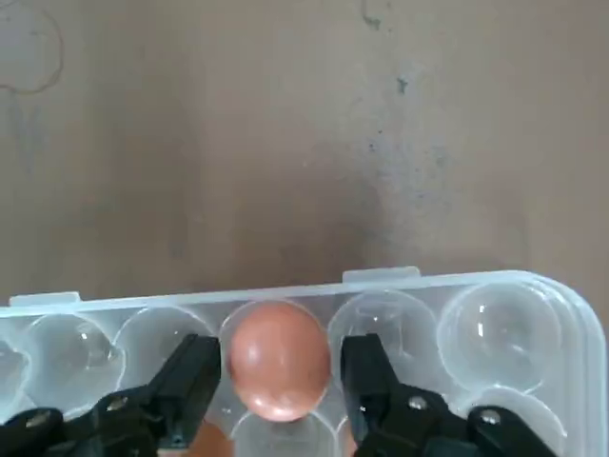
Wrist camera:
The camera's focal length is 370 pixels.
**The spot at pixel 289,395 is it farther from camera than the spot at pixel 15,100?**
no

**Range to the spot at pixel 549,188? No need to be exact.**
around 0.17 m

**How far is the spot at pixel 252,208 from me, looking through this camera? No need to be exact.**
around 0.18 m

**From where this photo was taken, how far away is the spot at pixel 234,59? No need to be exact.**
around 0.18 m

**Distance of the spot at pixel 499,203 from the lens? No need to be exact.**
around 0.17 m

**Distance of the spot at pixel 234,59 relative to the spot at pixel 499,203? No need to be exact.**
around 0.14 m

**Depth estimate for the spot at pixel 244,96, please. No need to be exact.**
around 0.18 m

